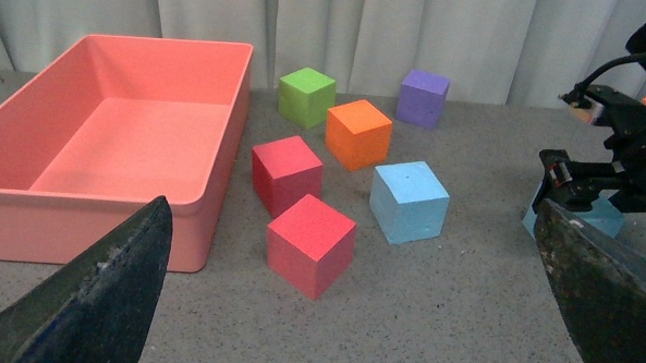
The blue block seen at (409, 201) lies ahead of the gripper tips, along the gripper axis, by 10.3 in.
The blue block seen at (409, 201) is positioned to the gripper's right.
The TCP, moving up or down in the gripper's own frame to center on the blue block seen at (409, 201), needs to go 8.1 in down.
